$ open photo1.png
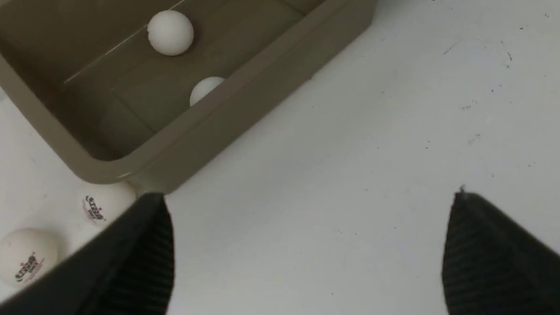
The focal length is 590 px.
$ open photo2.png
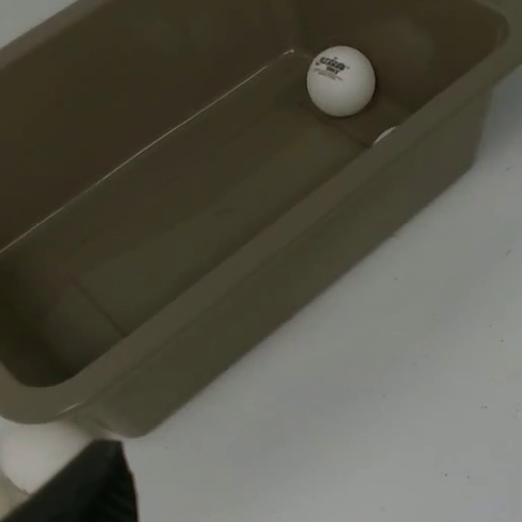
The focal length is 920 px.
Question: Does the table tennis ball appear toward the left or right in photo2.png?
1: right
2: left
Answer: 1: right

